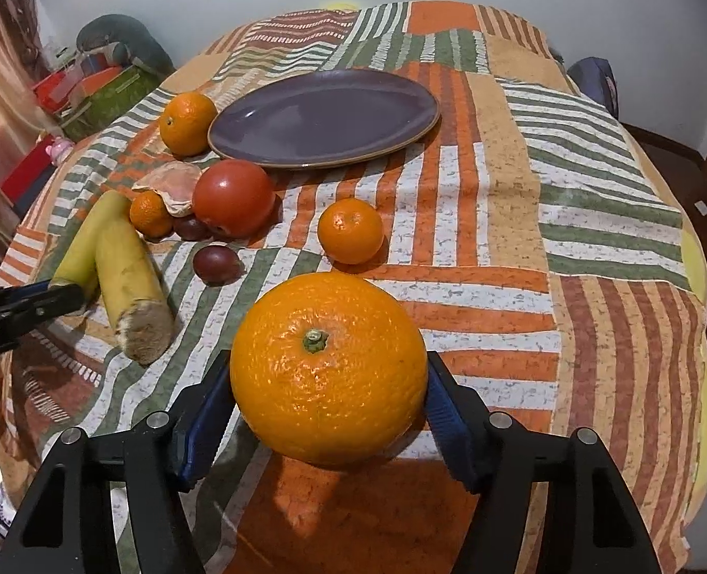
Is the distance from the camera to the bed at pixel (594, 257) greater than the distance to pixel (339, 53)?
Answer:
No
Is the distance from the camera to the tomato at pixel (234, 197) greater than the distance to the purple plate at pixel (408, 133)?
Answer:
No
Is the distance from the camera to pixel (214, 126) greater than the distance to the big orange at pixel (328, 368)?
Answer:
Yes
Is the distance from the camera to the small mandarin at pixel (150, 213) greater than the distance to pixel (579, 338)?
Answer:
Yes
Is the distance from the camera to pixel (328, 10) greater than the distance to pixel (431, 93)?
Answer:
Yes
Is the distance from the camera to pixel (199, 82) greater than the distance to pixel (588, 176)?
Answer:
Yes
